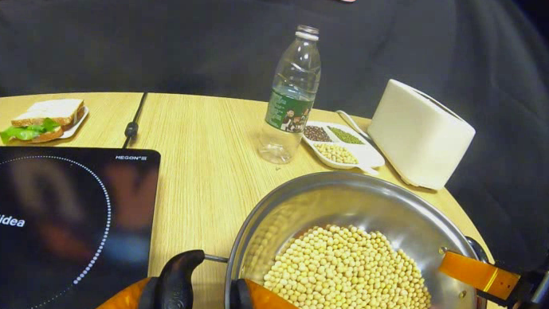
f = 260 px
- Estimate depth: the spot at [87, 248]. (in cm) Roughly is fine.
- 13 centimeters
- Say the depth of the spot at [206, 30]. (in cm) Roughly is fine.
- 52 centimeters
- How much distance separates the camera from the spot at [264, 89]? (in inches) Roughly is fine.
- 26 inches
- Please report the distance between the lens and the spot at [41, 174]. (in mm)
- 167 millimeters
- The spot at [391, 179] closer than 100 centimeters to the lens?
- Yes
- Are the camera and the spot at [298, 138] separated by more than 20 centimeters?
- Yes
